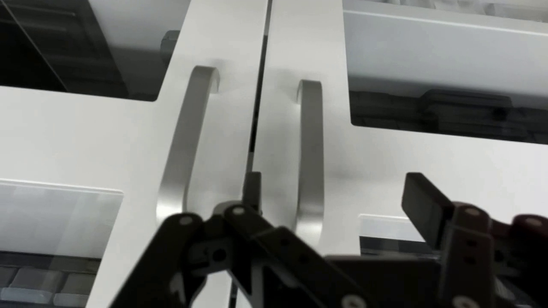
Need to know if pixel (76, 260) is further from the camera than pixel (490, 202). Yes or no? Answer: yes
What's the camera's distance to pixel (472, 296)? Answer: 2.8 inches
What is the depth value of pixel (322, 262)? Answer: 3.4 inches
